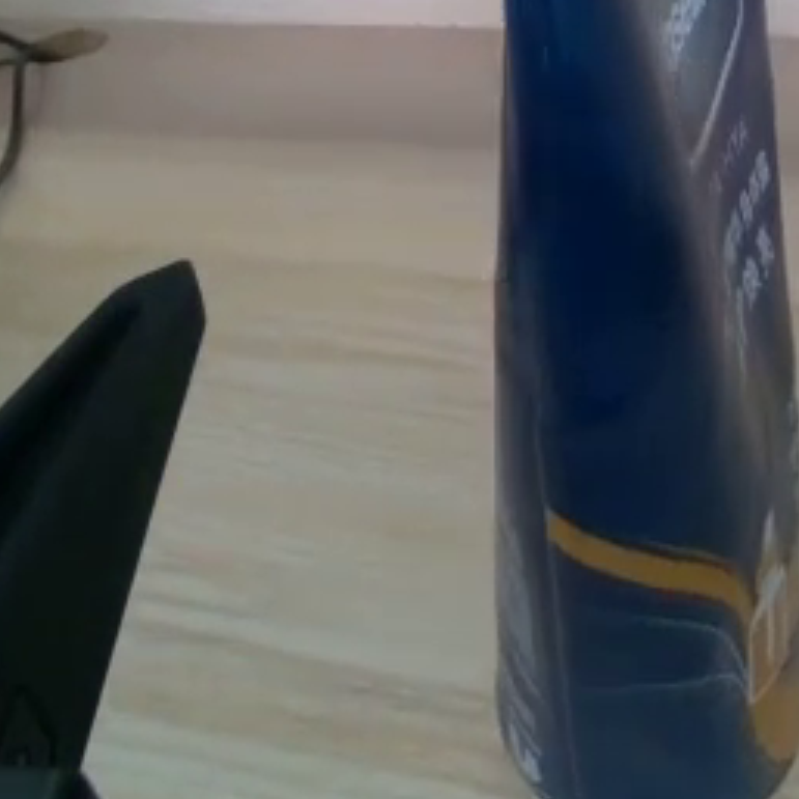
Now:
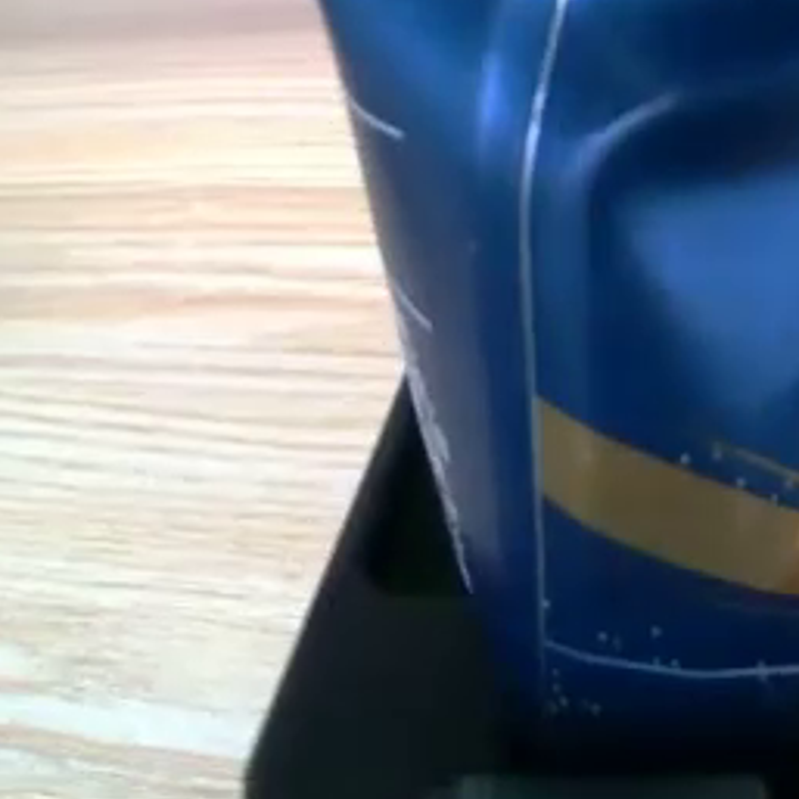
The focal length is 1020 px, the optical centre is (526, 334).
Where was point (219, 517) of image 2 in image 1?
[367, 511]
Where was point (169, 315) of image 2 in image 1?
[331, 362]
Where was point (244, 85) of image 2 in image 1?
[390, 188]
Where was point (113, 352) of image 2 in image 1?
[289, 386]
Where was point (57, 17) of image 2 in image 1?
[241, 115]
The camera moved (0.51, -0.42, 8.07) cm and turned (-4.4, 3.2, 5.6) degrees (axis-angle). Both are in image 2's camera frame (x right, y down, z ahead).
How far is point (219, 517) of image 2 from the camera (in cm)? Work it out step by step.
Match in image 1: (367, 511)
Lens distortion: small
Corrected for the turn = (367, 511) rotated by (4.4, -3.2, -5.6) degrees = (324, 450)
Shift in x = 324 − 219 = 105 px
Pixels from centre = 324 − 526 = -202 px
Depth = (focal length × move right − pixels from centre × move ahead) / shift = (1020 × 0.51 − (-202) × 8.07) / 105 = (520.2 − (-1630.14)) / 105 = 2150.34 / 105 = 20.5 cm
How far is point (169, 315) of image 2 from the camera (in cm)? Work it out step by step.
Match in image 1: (331, 362)
Lens distortion: small
Corrected for the turn = (331, 362) rotated by (4.4, -3.2, -5.6) degrees = (271, 306)
Shift in x = 271 − 169 = 102 px
Pixels from centre = 271 − 526 = -255 px
Depth = (focal length × move right − pixels from centre × move ahead) / shift = (1020 × 0.51 − (-255) × 8.07) / 102 = (520.2 − (-2057.85)) / 102 = 2578.05 / 102 = 25.3 cm
